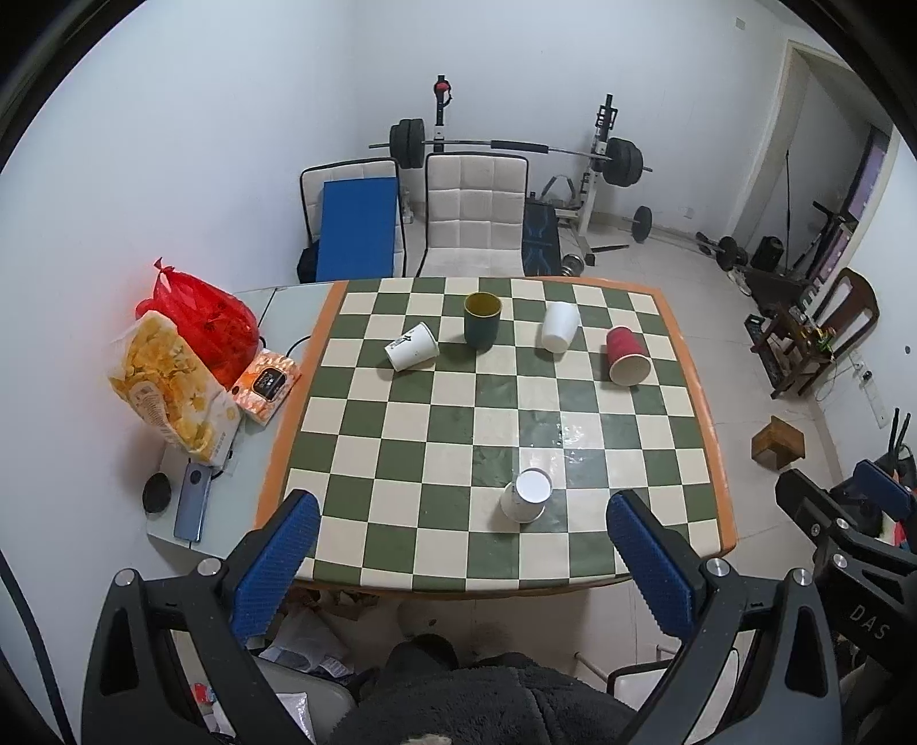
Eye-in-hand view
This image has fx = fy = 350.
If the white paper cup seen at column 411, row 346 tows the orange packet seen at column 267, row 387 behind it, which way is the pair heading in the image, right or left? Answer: right
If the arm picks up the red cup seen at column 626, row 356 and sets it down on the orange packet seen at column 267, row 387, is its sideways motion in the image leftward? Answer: yes
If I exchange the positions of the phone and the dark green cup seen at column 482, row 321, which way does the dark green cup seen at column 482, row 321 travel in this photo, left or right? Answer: left
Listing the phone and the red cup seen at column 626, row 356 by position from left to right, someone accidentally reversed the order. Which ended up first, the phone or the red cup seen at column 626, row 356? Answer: the red cup
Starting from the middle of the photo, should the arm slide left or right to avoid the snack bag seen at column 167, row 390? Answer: right
